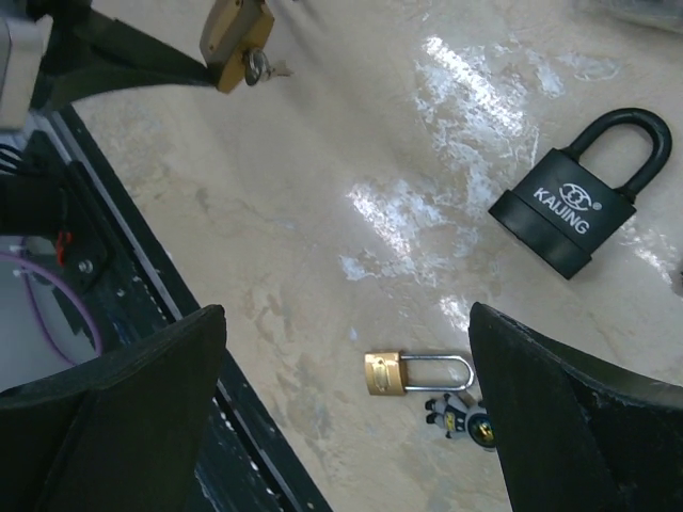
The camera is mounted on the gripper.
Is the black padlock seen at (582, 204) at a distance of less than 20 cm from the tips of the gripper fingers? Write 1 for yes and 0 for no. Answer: 1
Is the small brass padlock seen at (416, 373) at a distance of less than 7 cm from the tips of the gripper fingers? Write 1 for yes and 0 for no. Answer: 0
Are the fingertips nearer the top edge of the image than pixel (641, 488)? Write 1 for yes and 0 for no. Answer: 1
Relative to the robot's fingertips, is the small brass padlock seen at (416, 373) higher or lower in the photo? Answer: lower
